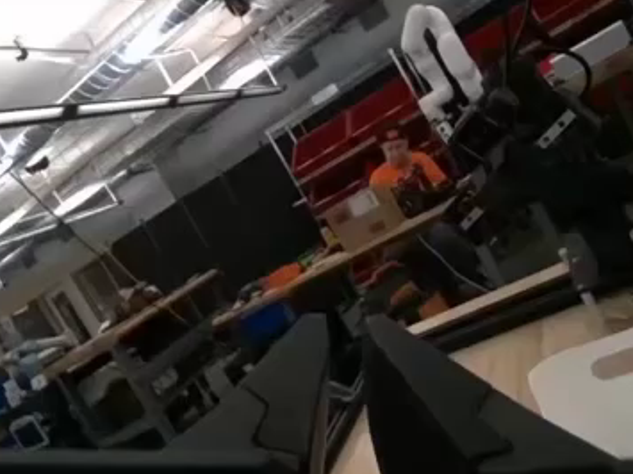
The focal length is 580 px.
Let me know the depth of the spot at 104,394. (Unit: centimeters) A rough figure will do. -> 419 cm.
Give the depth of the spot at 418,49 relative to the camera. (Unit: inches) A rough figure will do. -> 105 in.
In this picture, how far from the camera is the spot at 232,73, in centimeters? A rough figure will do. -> 529 cm.
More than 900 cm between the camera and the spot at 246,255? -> No.
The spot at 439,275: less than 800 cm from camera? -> Yes.
